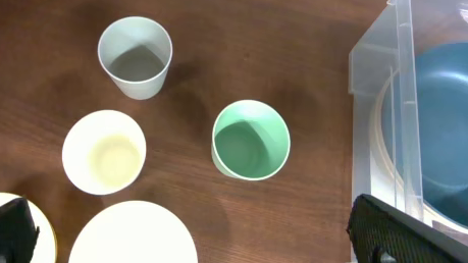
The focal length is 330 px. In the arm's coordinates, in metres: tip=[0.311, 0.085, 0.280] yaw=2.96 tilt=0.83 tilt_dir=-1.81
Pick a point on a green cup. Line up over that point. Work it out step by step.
Green cup: at (250, 127)
Going straight down, the gripper lands at: (177, 222)
Error right in the image ≈ 0.082 m
Error up in the image ≈ 0.103 m
Image right, in the arm's axes = (cos(yaw), sin(yaw)) = (cos(2.96), sin(2.96)) = (-0.984, 0.181)
Image up, in the arm's axes = (-sin(yaw), cos(yaw)) = (-0.181, -0.984)
Move = error right × image right + error up × image up = 0.082 × (-0.984, 0.181) + 0.103 × (-0.181, -0.984) = (-0.099, -0.087) m
New position = tip + move = (0.311, 0.085) + (-0.099, -0.087) = (0.212, -0.002) m
Length of the move = √((-0.099)² + (-0.087)²) = 0.132 m
Lined up already (within 0.02 m)? 0.132 ≥ 0.02, so no
